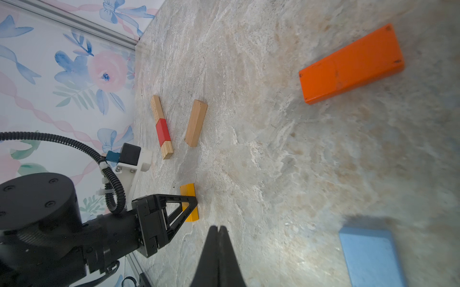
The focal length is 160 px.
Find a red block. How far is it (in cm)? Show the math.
Pixel: (162, 128)
Edge pixels: (159, 118), (165, 141)
Apparent size = sqrt((165 - 159)^2 + (141 - 118)^2) = 24 px
Real size ≈ 5.6 cm
Depth = focal length * real size / apparent size = 160 * 5.6 / 24 = 37.3 cm
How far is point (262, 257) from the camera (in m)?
0.193
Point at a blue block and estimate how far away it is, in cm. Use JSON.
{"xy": [368, 246], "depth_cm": 11.5}
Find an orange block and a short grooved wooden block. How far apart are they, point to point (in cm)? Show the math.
Orange block: pixel (369, 60), depth ≈ 11.7 cm
Short grooved wooden block: pixel (200, 107), depth ≈ 27.2 cm
Gap in the image plane ≈ 14.2 cm
Depth gap = 27.2 - 11.7 = 15.5 cm
Straight-line distance = sqrt(gap in the image plane^2 + depth gap^2) = sqrt(14.2^2 + 15.5^2) = 21.0 cm
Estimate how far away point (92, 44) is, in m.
0.573
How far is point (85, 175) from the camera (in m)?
0.561
